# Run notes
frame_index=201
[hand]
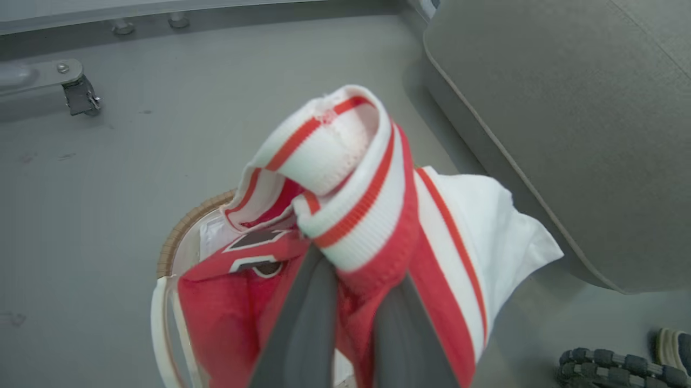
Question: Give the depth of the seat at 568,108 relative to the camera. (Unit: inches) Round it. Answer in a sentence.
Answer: I'd estimate 13 in.

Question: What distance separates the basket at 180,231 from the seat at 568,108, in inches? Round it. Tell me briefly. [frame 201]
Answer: Roughly 18 in.

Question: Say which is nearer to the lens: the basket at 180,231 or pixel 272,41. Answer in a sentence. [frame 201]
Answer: It looks like the basket at 180,231 is nearer.

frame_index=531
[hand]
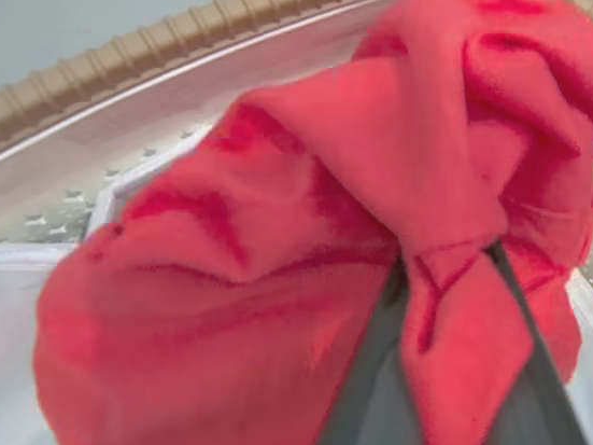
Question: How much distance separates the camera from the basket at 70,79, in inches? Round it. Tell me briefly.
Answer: Estimated at 5 in.

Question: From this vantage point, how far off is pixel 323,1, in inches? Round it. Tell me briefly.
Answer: Approximately 6 in.

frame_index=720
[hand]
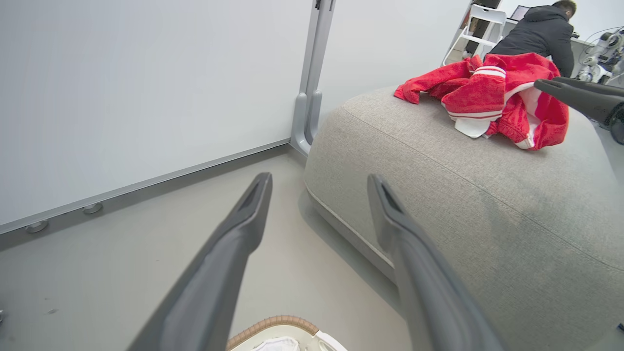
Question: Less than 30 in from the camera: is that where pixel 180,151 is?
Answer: Yes.

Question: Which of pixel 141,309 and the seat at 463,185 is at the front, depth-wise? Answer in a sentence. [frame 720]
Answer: The seat at 463,185 sits closer.

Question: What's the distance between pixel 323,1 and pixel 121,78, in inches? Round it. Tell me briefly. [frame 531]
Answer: About 2 in apart.

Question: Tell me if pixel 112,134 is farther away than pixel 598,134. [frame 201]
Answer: Yes.

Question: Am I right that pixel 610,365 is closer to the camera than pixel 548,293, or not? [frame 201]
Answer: Yes.

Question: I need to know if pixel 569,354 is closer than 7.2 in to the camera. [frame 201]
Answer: No.

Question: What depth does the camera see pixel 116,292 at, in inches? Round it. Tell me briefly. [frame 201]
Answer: 13 in from the camera.

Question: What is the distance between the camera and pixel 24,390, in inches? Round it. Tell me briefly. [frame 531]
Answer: Around 8 in.

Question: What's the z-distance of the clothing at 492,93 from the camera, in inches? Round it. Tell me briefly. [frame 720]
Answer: Around 14 in.

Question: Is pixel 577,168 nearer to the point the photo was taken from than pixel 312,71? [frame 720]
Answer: Yes.

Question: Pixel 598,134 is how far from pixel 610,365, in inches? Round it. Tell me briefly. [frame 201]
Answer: approx 12 in

